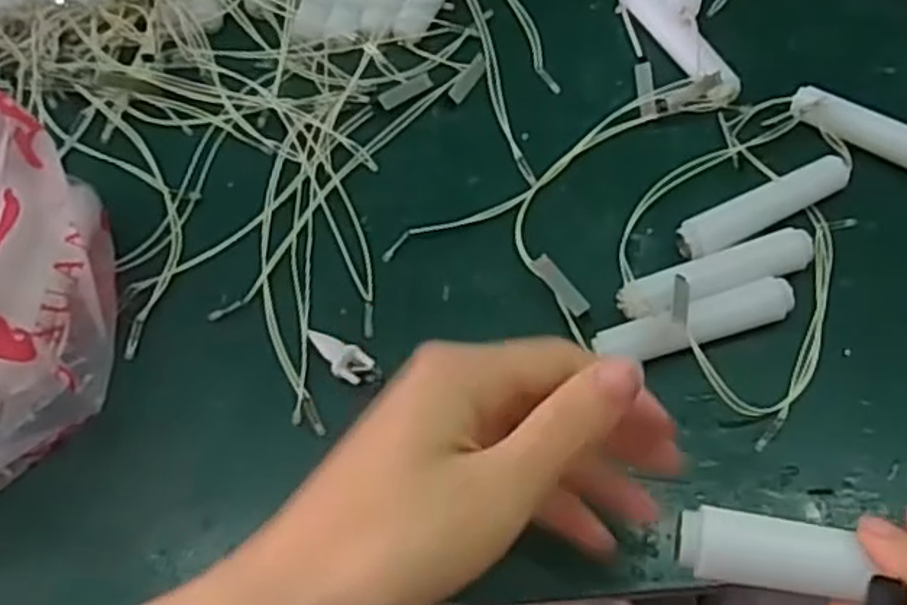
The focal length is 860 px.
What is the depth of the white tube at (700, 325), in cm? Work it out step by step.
Edges: (596, 351), (793, 290)
Actual span: about 9.0 cm
Span in the image = sqrt((793 - 596)^2 + (351 - 290)^2) = 206 px
Distance from the camera = focal length * actual span / span in the image = 860 * 9.0 / 206 = 37.6 cm
